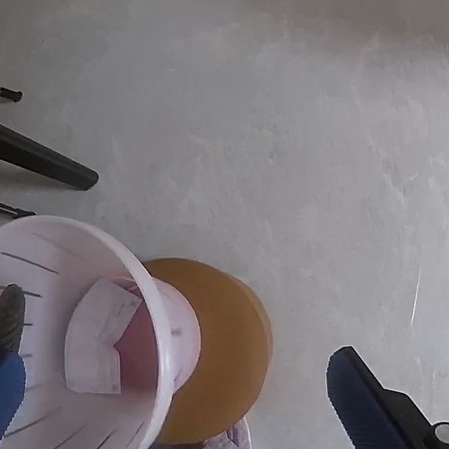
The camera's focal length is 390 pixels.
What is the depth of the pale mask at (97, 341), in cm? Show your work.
Real size ≈ 15.5 cm
Edge pixels: (86, 393), (112, 281)
Size in the image = √((112 − 86)² + (393 − 281)²) = 115 px
Distance = focal length × real size ÷ size in the image = 390 × 15.5 ÷ 115 = 52.6 cm
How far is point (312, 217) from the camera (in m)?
0.756
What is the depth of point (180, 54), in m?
0.920
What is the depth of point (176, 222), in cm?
85.2
